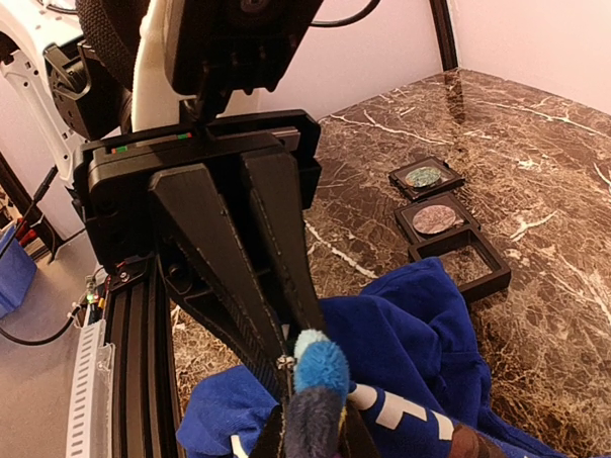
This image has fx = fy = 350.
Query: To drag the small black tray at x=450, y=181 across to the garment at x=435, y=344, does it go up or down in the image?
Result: Down
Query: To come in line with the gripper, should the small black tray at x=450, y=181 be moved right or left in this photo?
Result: Left
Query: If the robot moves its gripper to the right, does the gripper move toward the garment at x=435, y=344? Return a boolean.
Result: True
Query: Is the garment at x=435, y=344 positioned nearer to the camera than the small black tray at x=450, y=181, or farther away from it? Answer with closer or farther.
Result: Closer
